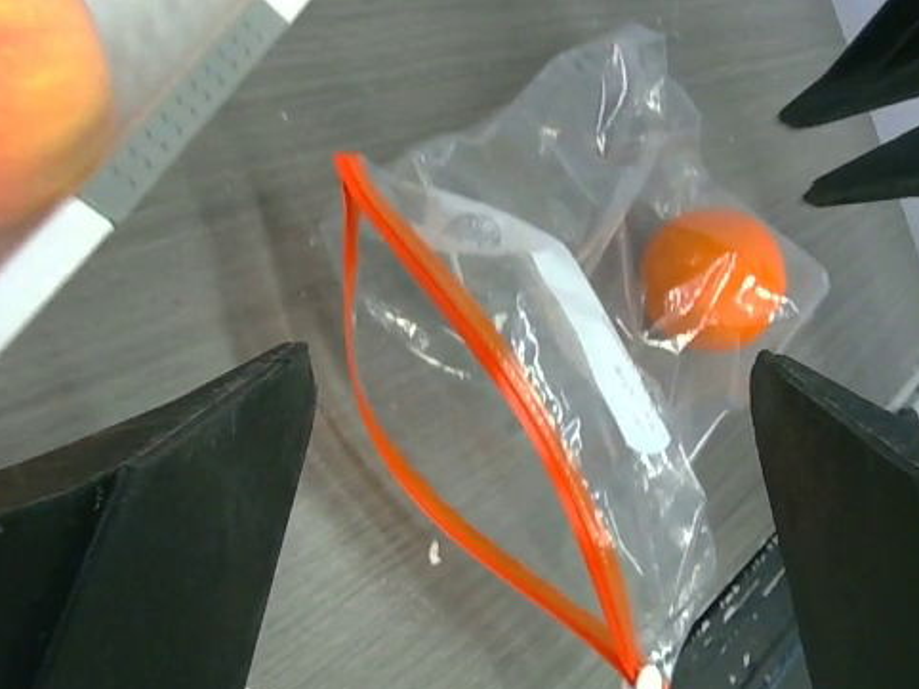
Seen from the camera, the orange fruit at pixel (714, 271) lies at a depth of 371mm.
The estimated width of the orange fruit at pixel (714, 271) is 74mm.
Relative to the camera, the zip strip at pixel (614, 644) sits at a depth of 284mm.
